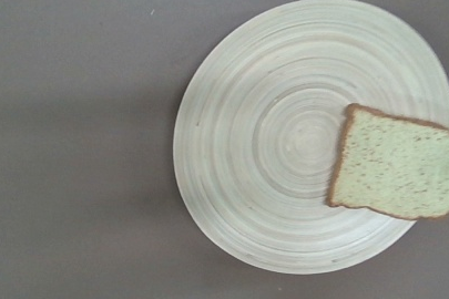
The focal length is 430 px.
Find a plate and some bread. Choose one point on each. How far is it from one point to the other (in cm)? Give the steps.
Plate: at (265, 102), depth ≈ 44.6 cm
Bread: at (405, 168), depth ≈ 45.8 cm
Difference in the image plane ≈ 16.5 cm
Depth difference = 45.8 − 44.6 = 1.2 cm
Straight-line distance = √(difference in the image plane² + depth difference²) = √(16.5² + 1.2²) = 16.5 cm
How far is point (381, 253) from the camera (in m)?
0.557
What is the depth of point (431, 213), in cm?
47.0
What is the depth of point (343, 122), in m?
0.467
